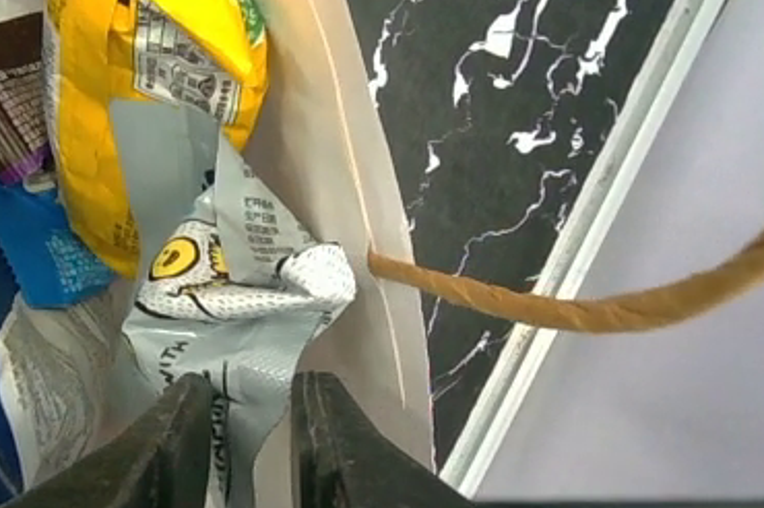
- tcp to the yellow shiny packet along the approach axis, how far
Roughly is fine.
- 2 in
- Which side would I find the yellow shiny packet on relative to my fingers, left or right?
- left
